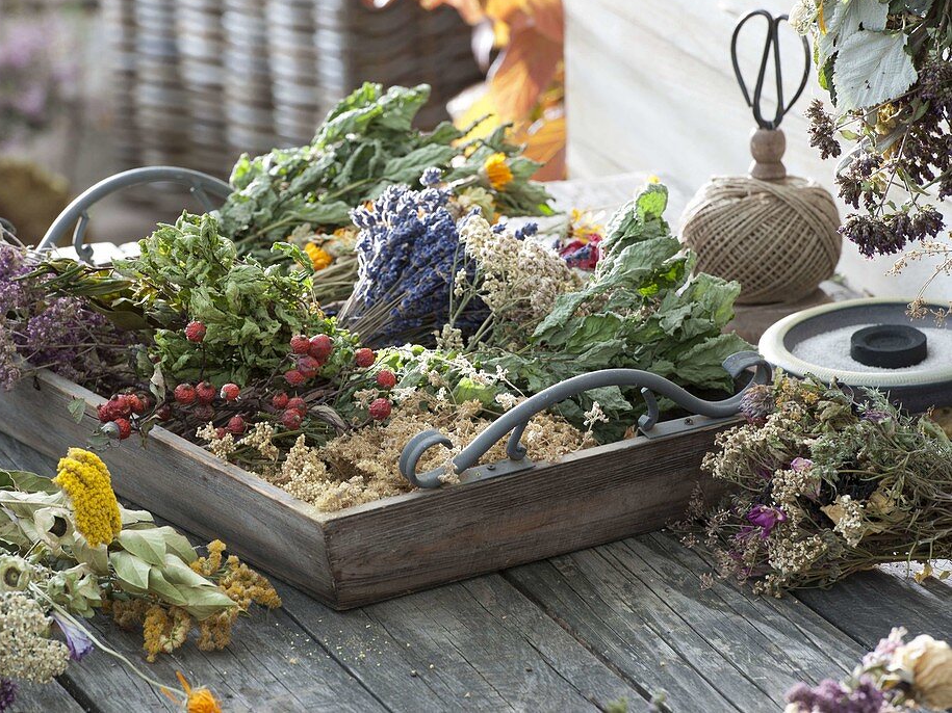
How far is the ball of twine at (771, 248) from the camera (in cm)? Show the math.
Endpoints: (681, 239), (842, 239)
Actual size ≈ 10.4 cm
Size in the image = 842 - 681 = 161 px
Focal length ≈ 3390 px
Depth = focal length · actual size / size in the image = 3390 · 10.4 / 161 = 219.0 cm
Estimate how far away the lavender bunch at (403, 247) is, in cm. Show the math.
Endpoints: (426, 170), (425, 346)
Actual size ≈ 11.1 cm
Size in the image = √((426 - 425)² + (346 - 170)²) = 176 px
Depth = focal length · actual size / size in the image = 3390 · 11.1 / 176 = 213.8 cm
